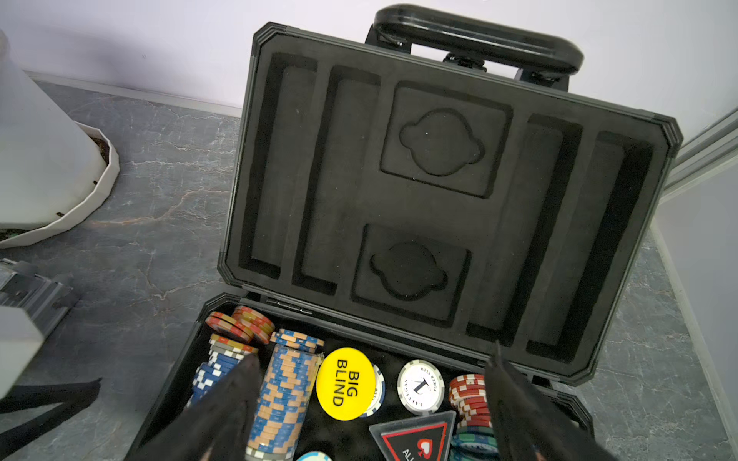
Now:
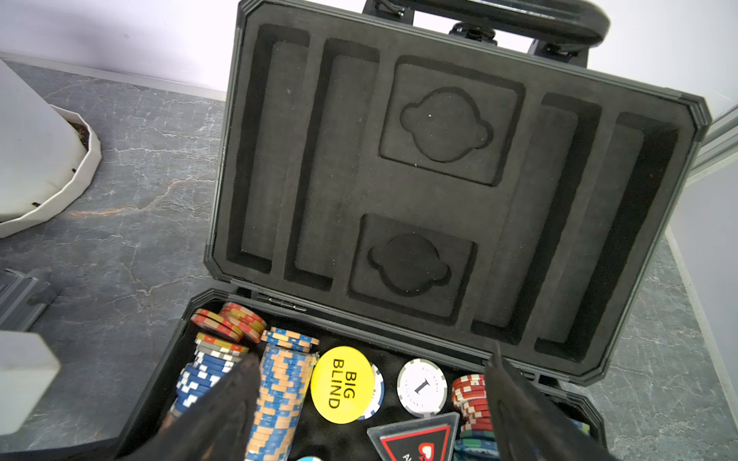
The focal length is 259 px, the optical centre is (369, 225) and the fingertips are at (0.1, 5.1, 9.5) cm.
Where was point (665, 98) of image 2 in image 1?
[640, 118]
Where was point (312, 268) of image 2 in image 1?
[318, 274]
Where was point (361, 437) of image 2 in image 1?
[363, 433]
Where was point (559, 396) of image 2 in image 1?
[550, 395]
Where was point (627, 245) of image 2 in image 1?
[610, 253]
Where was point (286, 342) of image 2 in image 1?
[294, 342]
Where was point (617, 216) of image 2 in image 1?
[601, 225]
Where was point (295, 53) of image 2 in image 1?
[304, 77]
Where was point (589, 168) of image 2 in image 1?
[572, 182]
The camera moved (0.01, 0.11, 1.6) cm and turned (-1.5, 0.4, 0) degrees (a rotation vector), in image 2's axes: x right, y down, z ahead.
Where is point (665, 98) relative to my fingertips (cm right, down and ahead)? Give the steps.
Match in image 1: (640, 118)
Lens distortion: small
With the camera's turn undone = (640, 118) rotated by (1.5, -0.4, 0) degrees = (639, 111)
Parallax in x = 639 - 665 = -26 px
Pixels from centre = 639 - 369 = 270 px
Depth = (focal length * move right - pixels from centre * move ahead) / parallax = (259 * 0.01 - 270 * 1.6) / (-26) = (2.59 - 432) / (-26) = -429.41 / (-26) = 16.5 cm
Right of the camera: about 19.0 cm
Down from the camera: about -7.6 cm
Offset = (right, down, depth) - fingertips = (19.0, -7.6, 16.5) - (0.1, 5.1, 9.5) = (18.9, -12.7, 7.0) cm
Would closing now pinch that exact spot? no
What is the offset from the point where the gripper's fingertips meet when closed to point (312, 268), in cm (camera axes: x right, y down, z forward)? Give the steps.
Match in image 1: (318, 274)
Lens distortion: small
With the camera's turn undone = (318, 274) rotated by (1.5, -0.4, 0) degrees = (316, 267)
Parallax in x = 316 - 312 = 4 px, too small to triangulate
Depth: about 21.2 cm
Right of the camera: about -4.7 cm
Down from the camera: about 3.3 cm
Offset = (right, down, depth) - fingertips = (-4.7, 3.3, 21.2) - (0.1, 5.1, 9.5) = (-4.8, -1.8, 11.7) cm
Would closing now pinch that exact spot? no
